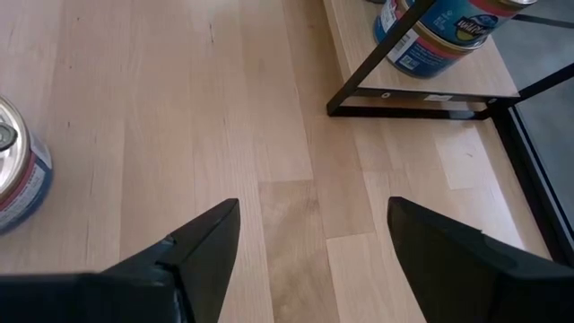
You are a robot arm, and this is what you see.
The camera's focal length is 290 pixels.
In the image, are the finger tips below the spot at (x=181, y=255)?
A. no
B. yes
A. no
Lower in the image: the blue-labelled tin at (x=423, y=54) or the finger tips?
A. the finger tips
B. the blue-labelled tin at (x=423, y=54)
A. the finger tips
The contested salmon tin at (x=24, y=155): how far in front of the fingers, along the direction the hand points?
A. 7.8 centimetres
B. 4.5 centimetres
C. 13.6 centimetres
B. 4.5 centimetres
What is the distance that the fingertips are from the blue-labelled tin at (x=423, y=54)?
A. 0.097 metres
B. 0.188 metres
B. 0.188 metres
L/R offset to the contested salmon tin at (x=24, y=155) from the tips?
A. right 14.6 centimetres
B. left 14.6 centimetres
B. left 14.6 centimetres
